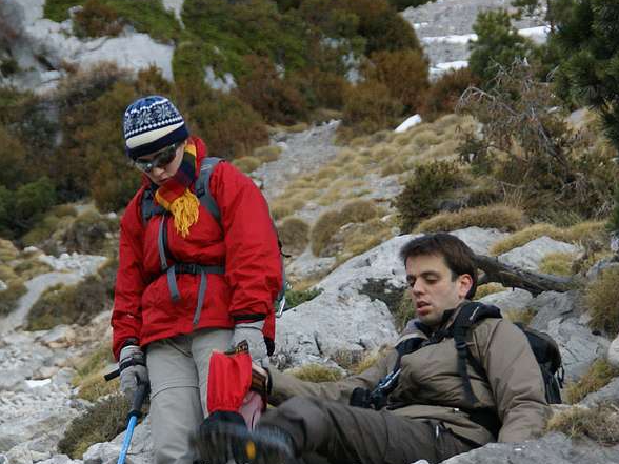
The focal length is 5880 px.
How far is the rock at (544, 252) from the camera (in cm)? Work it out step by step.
Edges: (499, 261), (579, 245)
True span ≈ 27.5 cm
Span in the image = √((579 − 499)² + (261 − 245)²) = 82 px
Depth = focal length × true span / span in the image = 5880 × 27.5 / 82 = 1972.0 cm
